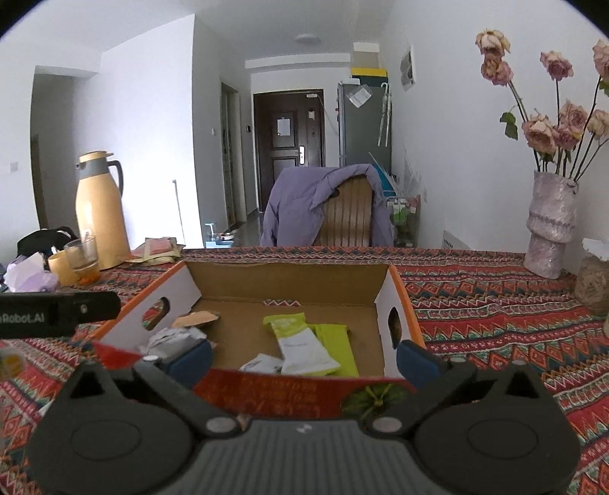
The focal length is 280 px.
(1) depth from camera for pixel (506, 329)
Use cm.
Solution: Around 32.7 centimetres.
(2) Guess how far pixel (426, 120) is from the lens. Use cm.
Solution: The camera is 156.5 centimetres from pixel (426, 120).
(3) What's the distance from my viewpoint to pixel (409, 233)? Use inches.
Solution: Approximately 76.9 inches.
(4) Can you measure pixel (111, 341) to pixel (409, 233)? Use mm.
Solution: ~1990 millimetres
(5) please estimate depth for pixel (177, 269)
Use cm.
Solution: 40.9 centimetres or so.
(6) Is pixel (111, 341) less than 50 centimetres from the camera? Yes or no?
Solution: yes
